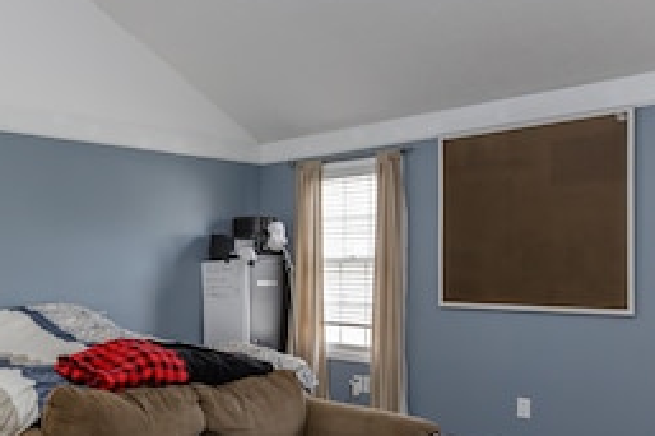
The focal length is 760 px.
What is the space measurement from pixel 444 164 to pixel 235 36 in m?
1.67

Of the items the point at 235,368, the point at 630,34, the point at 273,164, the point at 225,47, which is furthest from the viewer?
the point at 273,164

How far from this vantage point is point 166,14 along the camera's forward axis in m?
5.15

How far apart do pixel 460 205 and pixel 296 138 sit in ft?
5.18

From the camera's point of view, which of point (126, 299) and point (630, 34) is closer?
point (630, 34)

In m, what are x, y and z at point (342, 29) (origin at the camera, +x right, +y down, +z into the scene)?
(0.05, -1.14, 4.83)

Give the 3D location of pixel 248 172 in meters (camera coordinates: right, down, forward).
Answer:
(-0.72, -0.39, 6.55)

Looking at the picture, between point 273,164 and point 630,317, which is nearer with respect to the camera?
point 630,317

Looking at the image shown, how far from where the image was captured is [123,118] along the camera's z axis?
547 centimetres

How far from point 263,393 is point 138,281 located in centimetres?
253

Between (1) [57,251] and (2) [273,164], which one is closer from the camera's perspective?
(1) [57,251]

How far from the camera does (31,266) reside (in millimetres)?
4809

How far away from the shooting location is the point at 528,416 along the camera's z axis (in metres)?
5.04

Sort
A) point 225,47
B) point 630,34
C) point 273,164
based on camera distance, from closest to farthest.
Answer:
point 630,34 < point 225,47 < point 273,164

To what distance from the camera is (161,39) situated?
17.9 feet

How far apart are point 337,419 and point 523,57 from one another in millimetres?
2524

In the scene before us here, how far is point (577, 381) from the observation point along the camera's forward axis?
16.0ft

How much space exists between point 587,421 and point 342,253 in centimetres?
208

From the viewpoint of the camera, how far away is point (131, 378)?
286 cm

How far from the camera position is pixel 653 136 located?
4.71 meters

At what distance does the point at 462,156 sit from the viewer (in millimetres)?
5426

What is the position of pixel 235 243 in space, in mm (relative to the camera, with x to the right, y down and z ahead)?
(-741, 201, 5875)

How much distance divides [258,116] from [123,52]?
1231mm
